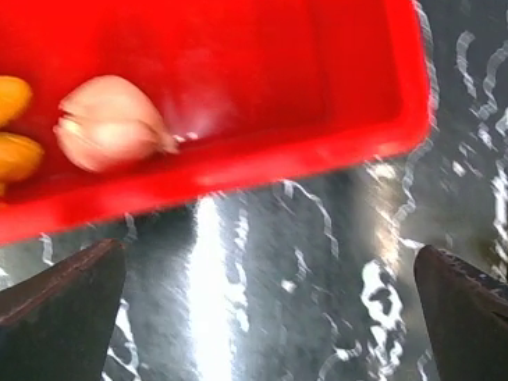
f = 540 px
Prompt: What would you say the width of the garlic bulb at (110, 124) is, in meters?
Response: about 0.047 meters

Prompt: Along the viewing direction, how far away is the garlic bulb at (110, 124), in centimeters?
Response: about 24.4 centimeters

